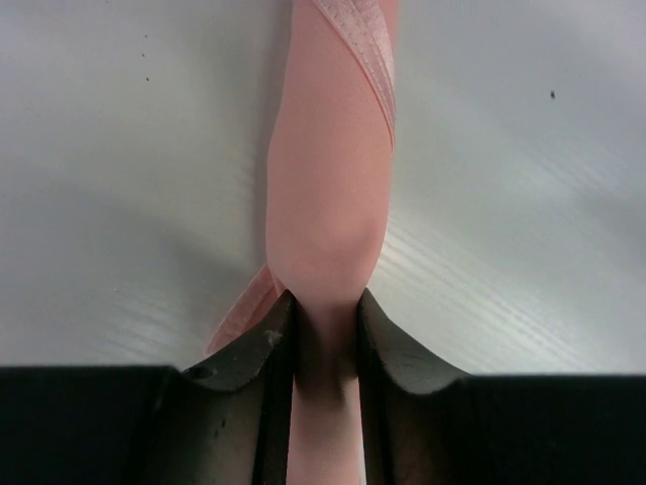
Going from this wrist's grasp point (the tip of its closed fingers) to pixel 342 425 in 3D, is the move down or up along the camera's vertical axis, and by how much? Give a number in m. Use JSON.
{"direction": "down", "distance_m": 0.044}

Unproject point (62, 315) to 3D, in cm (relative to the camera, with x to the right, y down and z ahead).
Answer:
(-8.8, 2.4, 13.0)

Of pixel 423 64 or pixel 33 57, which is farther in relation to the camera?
pixel 423 64

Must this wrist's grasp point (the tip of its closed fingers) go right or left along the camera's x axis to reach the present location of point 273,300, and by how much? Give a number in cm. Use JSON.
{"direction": "left", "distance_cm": 1.9}

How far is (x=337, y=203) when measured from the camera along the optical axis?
0.449 ft

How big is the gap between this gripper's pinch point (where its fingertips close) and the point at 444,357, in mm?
71

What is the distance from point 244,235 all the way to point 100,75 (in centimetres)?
6.9

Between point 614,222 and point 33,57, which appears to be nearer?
point 33,57

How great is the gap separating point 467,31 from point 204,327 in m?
0.159

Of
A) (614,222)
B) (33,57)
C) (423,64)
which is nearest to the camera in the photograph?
(33,57)

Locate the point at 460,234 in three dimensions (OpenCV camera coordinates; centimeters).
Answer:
(5.8, -0.4, 17.5)

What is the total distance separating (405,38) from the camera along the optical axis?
0.155m

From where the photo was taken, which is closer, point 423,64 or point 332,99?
point 332,99

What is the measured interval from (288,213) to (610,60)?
17.7cm

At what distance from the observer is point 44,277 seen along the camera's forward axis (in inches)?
4.99

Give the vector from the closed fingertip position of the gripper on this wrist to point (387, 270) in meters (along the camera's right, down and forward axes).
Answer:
(0.026, -0.008, 0.016)

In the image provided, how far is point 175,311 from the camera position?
14.1 cm

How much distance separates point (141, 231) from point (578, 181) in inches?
7.76

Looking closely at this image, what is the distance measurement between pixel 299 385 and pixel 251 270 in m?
0.045

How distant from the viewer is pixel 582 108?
18.7 cm

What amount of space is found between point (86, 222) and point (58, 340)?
40 millimetres

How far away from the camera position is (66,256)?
12.8 cm

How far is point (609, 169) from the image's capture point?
19.7 cm

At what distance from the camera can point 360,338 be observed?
0.116 m

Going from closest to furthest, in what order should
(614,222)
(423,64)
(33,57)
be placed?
(33,57) < (423,64) < (614,222)

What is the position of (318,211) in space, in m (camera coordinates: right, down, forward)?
(-0.003, -0.011, 0.137)

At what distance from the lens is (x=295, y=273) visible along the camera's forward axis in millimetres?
136
